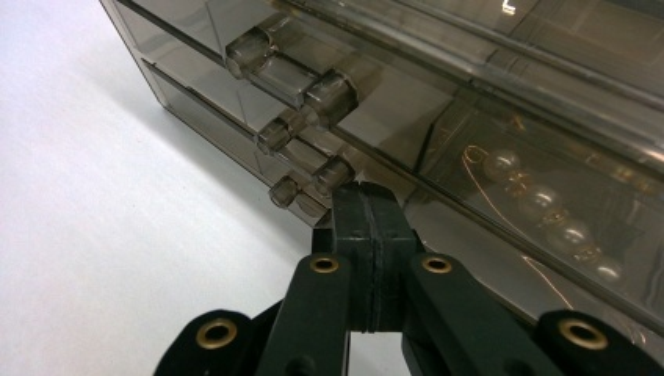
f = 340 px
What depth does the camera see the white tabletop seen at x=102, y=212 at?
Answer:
16.3 cm.
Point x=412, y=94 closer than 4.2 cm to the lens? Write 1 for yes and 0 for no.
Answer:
0
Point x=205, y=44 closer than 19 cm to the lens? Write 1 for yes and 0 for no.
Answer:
1
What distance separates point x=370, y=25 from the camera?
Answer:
6.5 cm.
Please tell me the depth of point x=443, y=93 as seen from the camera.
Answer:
6.4 cm.
